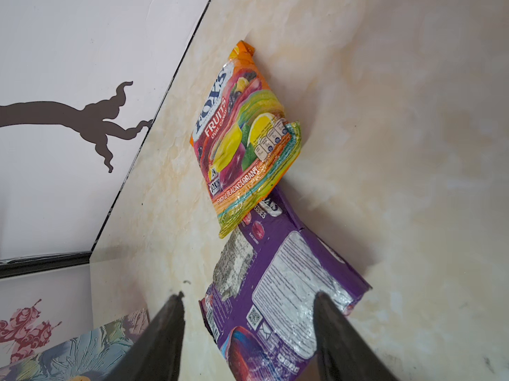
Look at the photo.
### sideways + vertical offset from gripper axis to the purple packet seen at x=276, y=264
Right by 2.4 cm, then down by 5.3 cm

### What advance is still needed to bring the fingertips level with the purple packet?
About 6.9 cm

